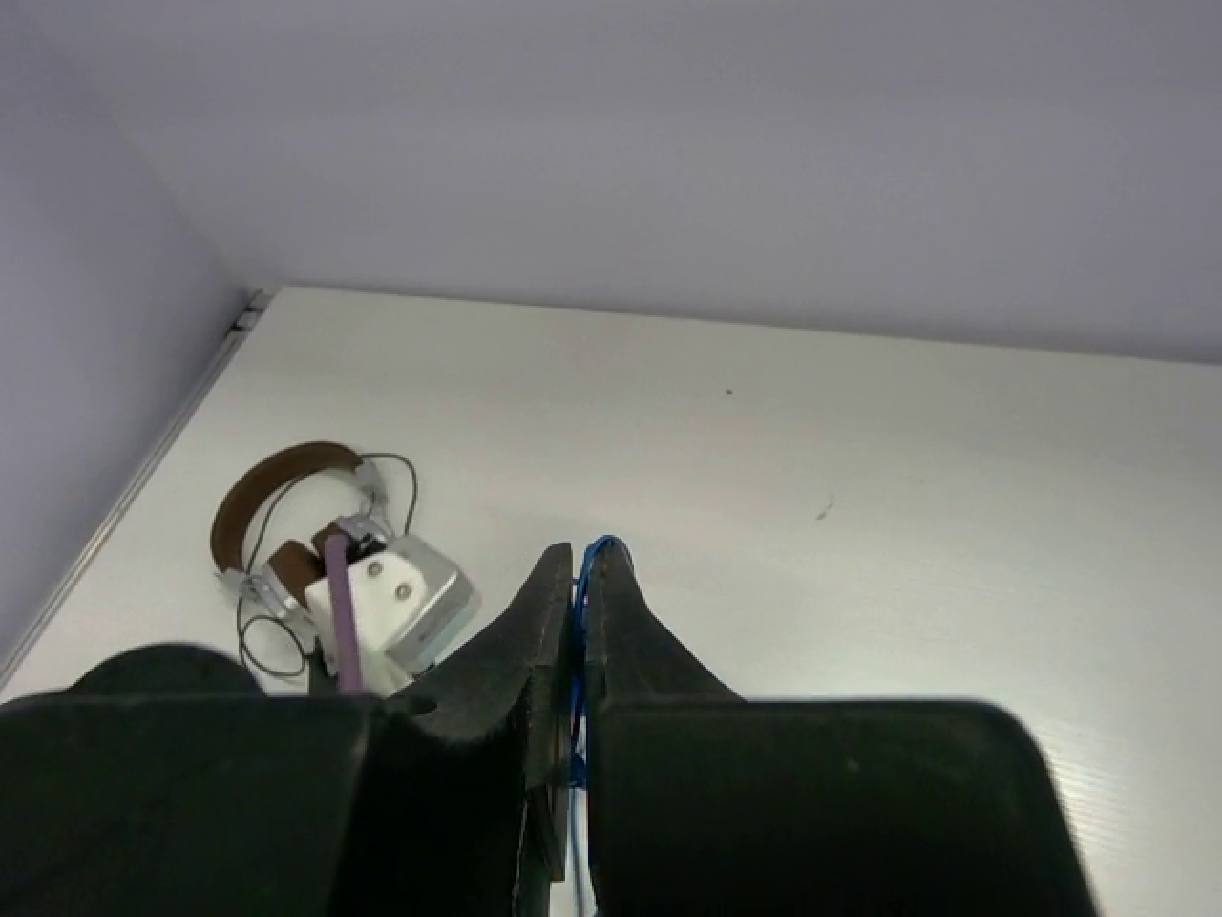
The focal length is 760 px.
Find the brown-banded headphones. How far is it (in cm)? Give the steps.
Location: (281, 581)
Opposite edges: (224, 582), (370, 463)
Size in pixels = sqrt((370 - 224)**2 + (582 - 463)**2) = 188 px
True size ~ 15.1 cm
Distance from the camera = focal length * true size / size in pixels = 760 * 15.1 / 188 = 61.0 cm
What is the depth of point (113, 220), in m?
0.75
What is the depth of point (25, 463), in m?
0.70
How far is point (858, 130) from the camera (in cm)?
53.2
